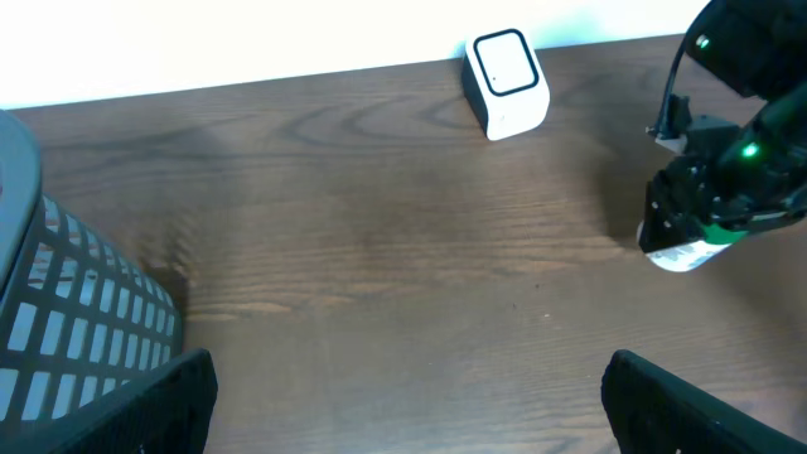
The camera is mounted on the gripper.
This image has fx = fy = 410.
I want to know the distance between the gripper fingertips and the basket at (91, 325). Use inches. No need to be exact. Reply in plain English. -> Looks like 12 inches.
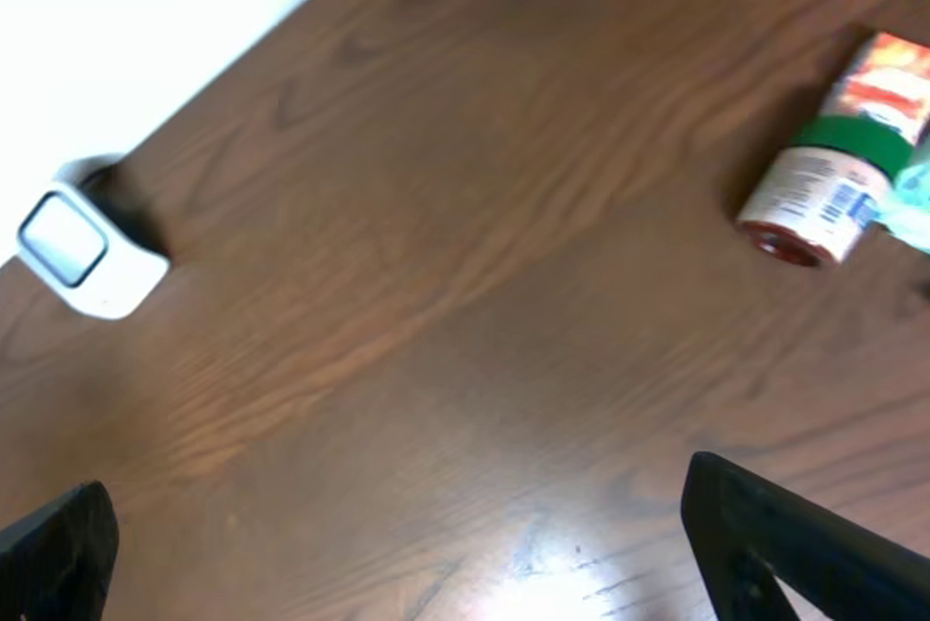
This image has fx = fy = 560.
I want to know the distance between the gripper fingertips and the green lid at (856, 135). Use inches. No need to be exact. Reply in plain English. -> Looks like 17 inches.
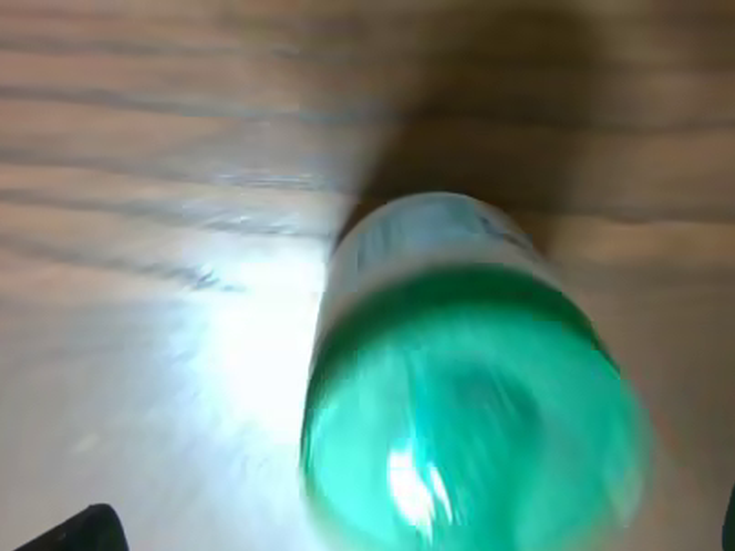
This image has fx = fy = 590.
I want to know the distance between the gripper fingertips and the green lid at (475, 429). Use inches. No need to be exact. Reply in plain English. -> Looks like 1 inch.
